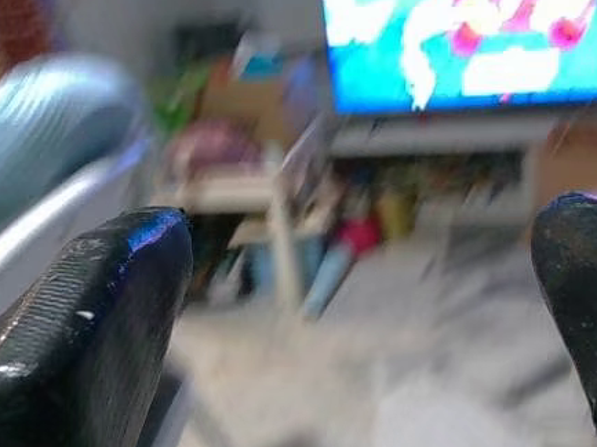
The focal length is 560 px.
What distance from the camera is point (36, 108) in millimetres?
472

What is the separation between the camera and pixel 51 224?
455 millimetres

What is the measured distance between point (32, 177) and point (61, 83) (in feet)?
0.289

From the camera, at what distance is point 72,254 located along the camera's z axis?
0.073m

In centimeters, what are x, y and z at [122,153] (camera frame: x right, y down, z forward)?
(-17.1, -6.8, 55.5)

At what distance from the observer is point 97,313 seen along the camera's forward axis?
0.065 meters

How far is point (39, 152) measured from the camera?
474 mm

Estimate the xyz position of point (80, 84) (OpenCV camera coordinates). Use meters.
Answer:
(-0.196, -0.125, 0.515)

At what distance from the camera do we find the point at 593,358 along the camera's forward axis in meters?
0.081

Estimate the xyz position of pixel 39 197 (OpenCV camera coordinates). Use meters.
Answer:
(-0.213, -0.021, 0.475)

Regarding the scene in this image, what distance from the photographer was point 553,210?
0.094 metres

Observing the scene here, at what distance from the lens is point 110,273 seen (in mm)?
69

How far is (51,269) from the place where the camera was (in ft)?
0.233
